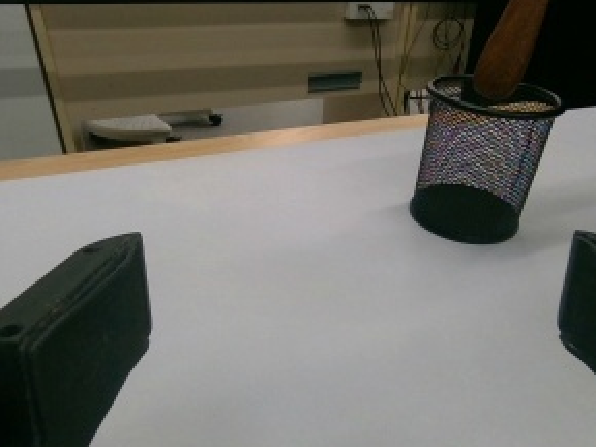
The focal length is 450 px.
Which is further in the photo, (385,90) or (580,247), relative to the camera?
(385,90)

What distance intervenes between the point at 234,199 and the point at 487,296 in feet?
0.66

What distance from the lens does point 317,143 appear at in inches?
18.46

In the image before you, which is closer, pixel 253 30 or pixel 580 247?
pixel 580 247

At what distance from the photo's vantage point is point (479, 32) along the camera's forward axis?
139.8 centimetres

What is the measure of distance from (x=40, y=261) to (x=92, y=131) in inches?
68.32

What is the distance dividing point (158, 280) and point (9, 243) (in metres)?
0.11

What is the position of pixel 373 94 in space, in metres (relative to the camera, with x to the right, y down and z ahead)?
(0.282, -0.482, 1.667)

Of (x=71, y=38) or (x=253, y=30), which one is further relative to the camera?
(x=253, y=30)

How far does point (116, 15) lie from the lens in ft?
4.03

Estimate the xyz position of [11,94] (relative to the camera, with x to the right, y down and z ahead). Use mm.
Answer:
(-765, -346, 1202)

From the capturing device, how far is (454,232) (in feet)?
1.05

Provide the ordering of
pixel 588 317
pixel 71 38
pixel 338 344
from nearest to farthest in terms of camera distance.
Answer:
pixel 588 317
pixel 338 344
pixel 71 38

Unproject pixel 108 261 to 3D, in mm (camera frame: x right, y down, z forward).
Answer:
(-33, 7, 79)

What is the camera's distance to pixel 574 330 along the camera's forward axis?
87 millimetres

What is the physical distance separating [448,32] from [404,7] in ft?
0.72

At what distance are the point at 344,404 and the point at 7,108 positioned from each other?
1349 millimetres

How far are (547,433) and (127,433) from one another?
0.590 feet

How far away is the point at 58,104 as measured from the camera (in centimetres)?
127.7

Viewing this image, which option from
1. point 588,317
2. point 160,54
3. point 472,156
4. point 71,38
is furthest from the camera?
point 160,54

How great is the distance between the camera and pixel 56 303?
0.214 ft

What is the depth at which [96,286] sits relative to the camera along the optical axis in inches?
2.88

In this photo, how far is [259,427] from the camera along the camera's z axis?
19.2 cm
